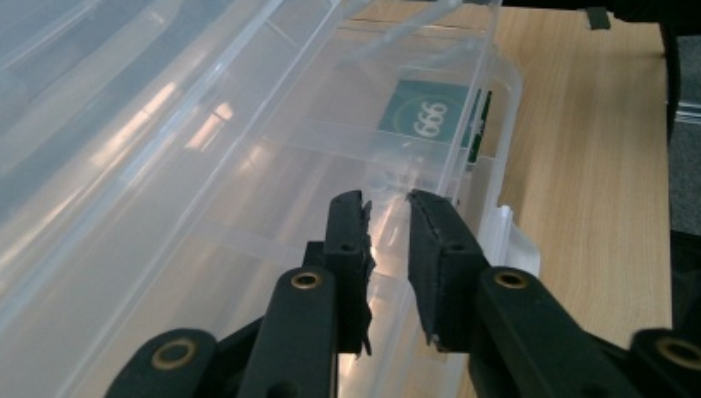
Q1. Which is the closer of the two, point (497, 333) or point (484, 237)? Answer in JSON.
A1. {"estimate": "point (497, 333)"}

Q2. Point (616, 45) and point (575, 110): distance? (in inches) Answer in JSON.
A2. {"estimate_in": 4.6}

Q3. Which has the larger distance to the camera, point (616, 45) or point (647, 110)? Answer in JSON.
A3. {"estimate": "point (616, 45)"}

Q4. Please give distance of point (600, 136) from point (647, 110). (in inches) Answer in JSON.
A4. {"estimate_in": 2.2}

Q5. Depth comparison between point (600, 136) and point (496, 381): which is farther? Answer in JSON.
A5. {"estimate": "point (600, 136)"}

